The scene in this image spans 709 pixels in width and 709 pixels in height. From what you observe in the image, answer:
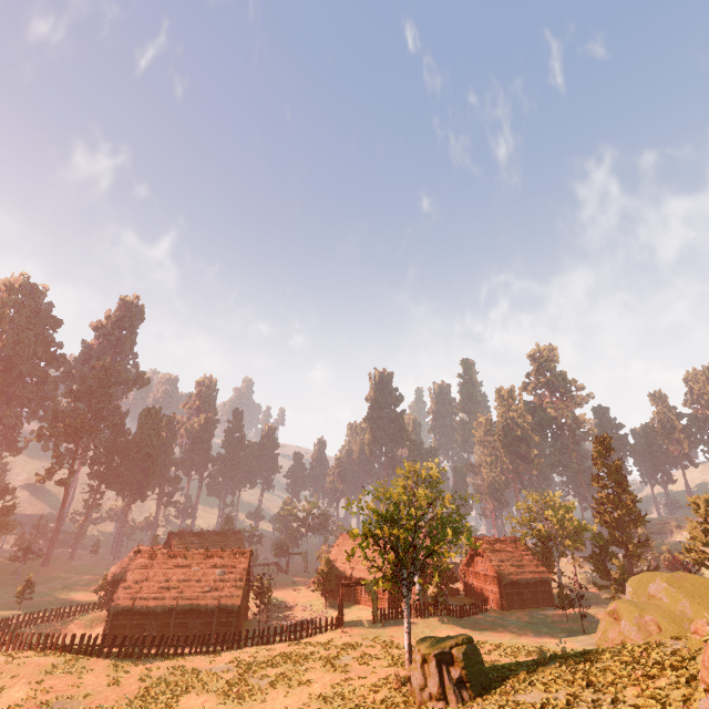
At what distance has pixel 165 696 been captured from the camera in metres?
21.0

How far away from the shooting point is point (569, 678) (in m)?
15.6

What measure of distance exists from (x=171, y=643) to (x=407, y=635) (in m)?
18.5

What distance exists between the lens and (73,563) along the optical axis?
62844 millimetres

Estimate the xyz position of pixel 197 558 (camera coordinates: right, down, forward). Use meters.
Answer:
(-17.70, 23.08, 40.03)

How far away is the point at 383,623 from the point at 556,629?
1822 centimetres

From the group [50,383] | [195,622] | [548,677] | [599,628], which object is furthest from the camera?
[50,383]

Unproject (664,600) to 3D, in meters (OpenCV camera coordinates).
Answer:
(18.98, 15.11, 21.73)

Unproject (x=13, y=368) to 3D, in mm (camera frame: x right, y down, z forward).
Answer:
(-70389, 2861, 73250)

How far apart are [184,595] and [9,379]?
67159mm

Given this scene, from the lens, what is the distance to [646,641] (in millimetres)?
19516

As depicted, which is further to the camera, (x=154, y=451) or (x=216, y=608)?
(x=154, y=451)

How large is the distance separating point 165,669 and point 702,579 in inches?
1392

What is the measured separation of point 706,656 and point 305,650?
1105 inches

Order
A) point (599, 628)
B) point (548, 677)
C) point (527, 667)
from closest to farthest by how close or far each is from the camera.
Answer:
1. point (548, 677)
2. point (527, 667)
3. point (599, 628)

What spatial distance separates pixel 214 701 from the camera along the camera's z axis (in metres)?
20.3

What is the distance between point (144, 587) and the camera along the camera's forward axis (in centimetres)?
3647

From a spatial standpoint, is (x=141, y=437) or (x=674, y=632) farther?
(x=141, y=437)

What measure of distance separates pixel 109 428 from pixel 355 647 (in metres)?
63.5

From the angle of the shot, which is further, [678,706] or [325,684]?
[325,684]

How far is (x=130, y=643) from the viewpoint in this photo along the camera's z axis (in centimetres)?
2494

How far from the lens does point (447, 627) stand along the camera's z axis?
1371 inches

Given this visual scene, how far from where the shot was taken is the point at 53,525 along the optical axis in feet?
239
